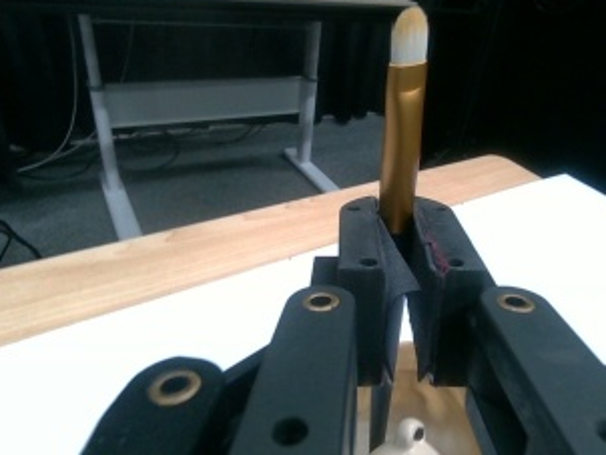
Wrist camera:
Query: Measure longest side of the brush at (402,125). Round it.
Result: 0.05 metres.
